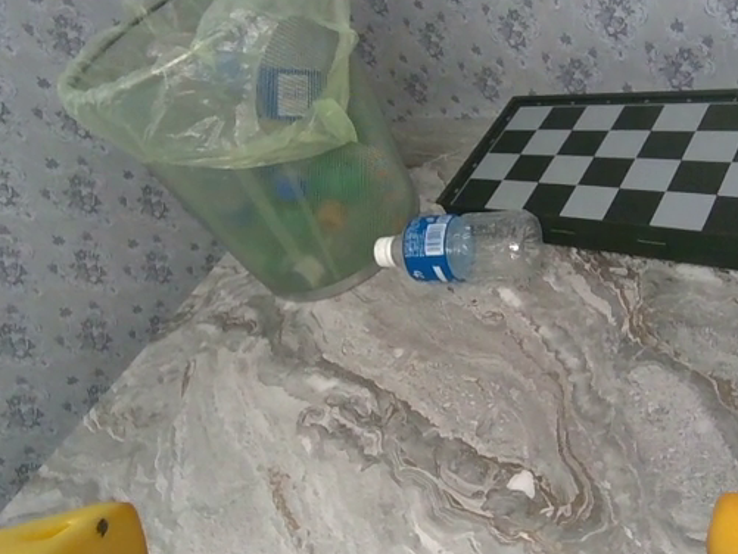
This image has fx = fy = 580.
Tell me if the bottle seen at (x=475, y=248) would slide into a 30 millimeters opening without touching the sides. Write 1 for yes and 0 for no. 0
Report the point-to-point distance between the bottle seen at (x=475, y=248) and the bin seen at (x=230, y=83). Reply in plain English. The vector from the bottle seen at (x=475, y=248) to the bin seen at (x=230, y=83) has a length of 236 millimeters.
